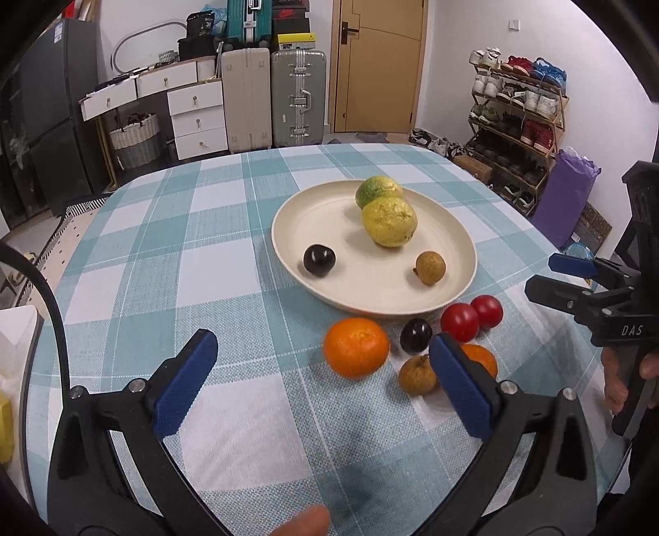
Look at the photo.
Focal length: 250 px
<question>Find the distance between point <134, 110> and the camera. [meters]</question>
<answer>around 1.275m</answer>
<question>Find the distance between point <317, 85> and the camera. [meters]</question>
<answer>around 1.338m</answer>
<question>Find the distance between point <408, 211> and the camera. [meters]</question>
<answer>around 0.218m</answer>
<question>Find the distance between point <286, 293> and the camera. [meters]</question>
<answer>around 0.206m</answer>
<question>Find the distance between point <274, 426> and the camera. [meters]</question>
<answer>around 0.128m</answer>
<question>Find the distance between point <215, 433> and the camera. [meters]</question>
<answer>around 0.119m</answer>
